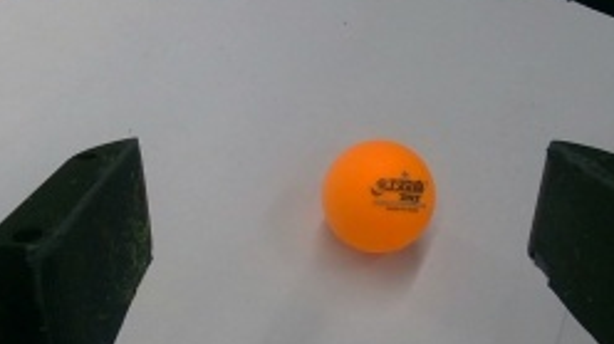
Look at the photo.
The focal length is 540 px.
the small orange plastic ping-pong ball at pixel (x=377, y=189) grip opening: 38 mm
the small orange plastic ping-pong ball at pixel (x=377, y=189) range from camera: 174 mm
